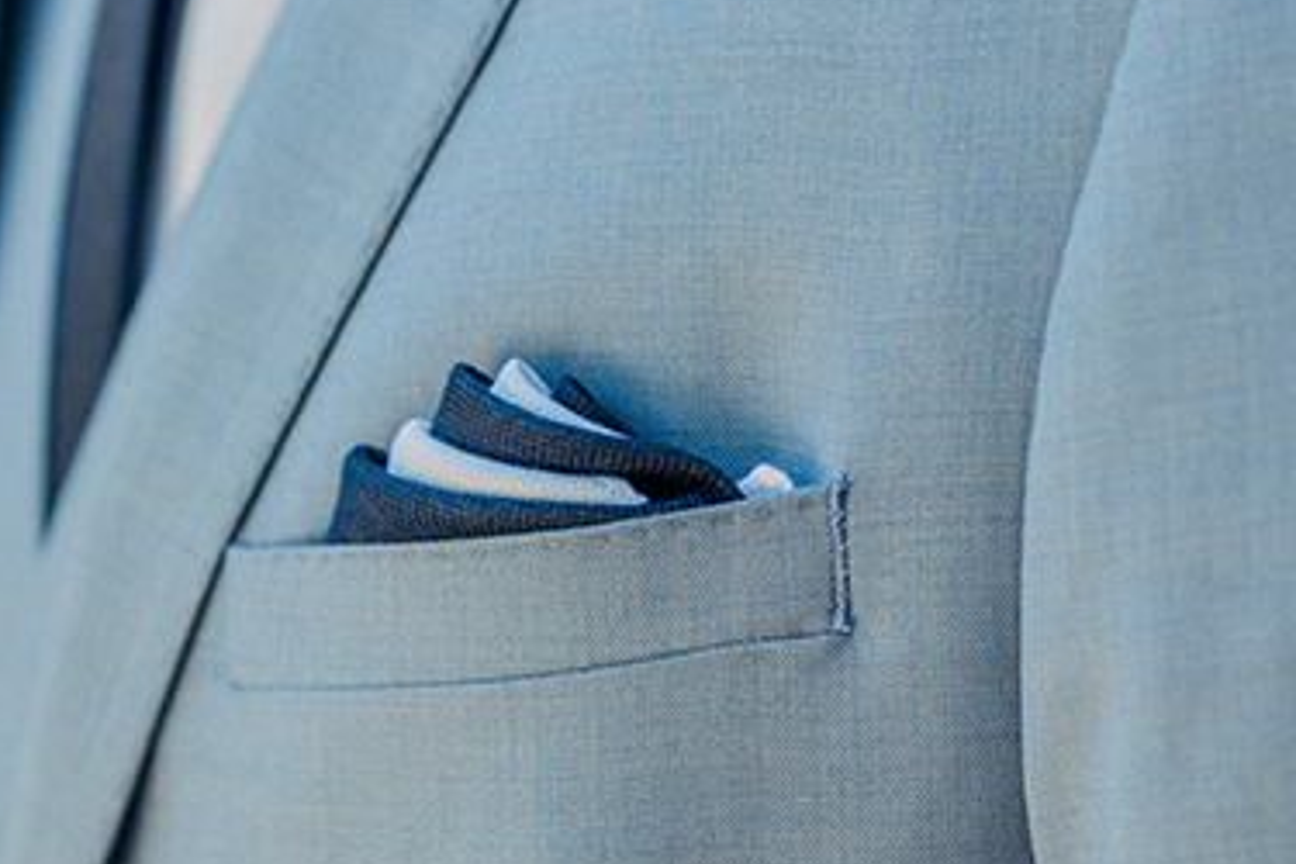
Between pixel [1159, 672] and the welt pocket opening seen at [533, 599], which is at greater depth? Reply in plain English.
In this photo, of pixel [1159, 672] and the welt pocket opening seen at [533, 599], the more distant one is the welt pocket opening seen at [533, 599].
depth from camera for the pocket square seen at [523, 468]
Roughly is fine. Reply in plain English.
The pocket square seen at [523, 468] is at a depth of 460 millimetres.
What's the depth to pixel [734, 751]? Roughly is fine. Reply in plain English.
From the lens, pixel [734, 751] is about 455 millimetres away.
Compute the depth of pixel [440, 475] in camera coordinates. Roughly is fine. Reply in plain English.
Pixel [440, 475] has a depth from the camera of 468 millimetres.
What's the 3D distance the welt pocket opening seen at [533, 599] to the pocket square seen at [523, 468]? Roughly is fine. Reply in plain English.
The segment joining the welt pocket opening seen at [533, 599] and the pocket square seen at [523, 468] has a length of 21 millimetres.
